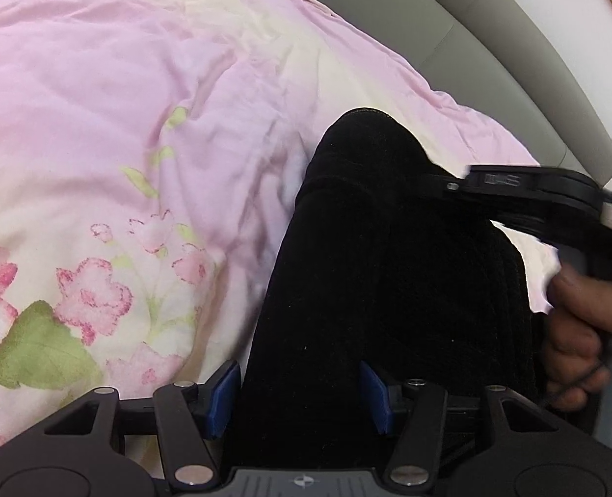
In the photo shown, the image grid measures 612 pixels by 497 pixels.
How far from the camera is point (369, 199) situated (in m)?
0.193

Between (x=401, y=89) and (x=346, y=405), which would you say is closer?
(x=346, y=405)

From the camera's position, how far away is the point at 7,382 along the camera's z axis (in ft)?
0.281

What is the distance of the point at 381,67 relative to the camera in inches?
26.21

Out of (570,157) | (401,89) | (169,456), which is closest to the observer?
(169,456)

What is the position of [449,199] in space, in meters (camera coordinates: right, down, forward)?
(0.087, -0.031, 0.212)

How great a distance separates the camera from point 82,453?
0.185 feet

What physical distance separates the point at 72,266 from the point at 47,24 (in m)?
0.218

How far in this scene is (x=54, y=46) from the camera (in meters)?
0.184

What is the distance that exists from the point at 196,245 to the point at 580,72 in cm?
161.3

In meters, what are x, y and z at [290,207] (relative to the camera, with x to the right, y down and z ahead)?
(-0.010, -0.027, 0.243)

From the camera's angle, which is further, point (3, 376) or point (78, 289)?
point (78, 289)

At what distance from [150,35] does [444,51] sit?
977 millimetres

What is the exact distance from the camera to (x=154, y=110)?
0.210m

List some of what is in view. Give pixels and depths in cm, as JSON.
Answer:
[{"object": "pink floral duvet", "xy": [55, 149], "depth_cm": 15.0}]

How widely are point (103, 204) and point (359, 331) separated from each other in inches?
5.10

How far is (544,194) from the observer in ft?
0.487

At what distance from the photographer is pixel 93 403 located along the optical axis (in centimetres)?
8.0
